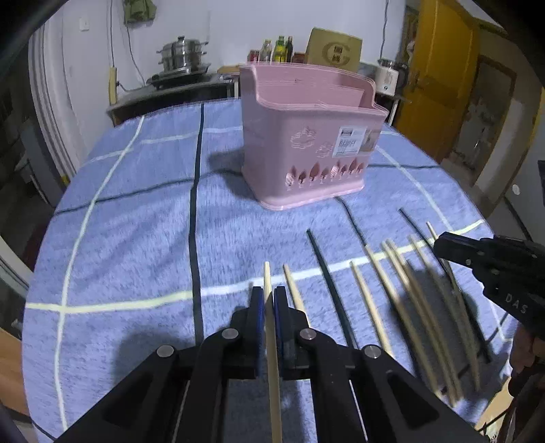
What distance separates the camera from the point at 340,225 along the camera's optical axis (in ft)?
0.683

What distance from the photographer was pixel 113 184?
24.0 centimetres

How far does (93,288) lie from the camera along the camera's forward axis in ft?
0.475

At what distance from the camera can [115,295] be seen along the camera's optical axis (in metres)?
0.145

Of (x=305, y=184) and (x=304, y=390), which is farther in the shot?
(x=305, y=184)

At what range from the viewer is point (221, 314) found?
0.483 ft

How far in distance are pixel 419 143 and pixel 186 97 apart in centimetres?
174.3

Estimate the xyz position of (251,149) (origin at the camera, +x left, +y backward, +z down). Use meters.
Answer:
(0.019, -0.204, -0.093)

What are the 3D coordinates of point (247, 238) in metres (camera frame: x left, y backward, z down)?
(0.020, -0.191, 0.000)

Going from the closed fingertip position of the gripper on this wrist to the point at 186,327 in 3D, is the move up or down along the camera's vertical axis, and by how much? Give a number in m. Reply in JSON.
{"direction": "down", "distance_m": 0.031}

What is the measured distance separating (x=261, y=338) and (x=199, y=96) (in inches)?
48.43

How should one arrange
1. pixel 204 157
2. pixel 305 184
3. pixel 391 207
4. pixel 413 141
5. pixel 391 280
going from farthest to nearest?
pixel 413 141
pixel 204 157
pixel 391 207
pixel 305 184
pixel 391 280

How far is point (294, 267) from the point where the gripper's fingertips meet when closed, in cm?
5.1

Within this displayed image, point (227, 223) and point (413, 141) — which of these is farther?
point (413, 141)

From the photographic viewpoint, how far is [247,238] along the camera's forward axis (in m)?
0.191

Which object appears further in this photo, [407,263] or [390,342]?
[407,263]

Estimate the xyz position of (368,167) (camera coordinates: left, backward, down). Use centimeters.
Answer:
(-15.3, -28.8, -11.1)

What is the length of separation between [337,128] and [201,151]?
208 mm

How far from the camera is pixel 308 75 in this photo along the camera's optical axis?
0.195 m

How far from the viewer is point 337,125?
165mm

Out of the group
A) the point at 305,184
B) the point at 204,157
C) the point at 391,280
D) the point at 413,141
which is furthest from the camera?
the point at 413,141

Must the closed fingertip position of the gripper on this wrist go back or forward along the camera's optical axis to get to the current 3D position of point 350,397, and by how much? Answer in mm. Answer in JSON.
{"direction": "back", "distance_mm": 86}

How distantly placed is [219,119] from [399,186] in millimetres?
357

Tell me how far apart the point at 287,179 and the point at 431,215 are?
0.215 m

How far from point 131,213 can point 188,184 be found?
0.253 feet

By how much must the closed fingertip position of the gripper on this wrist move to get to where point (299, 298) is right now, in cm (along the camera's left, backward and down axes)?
(-2.3, -2.7, 1.2)

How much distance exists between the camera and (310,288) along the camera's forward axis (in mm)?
165
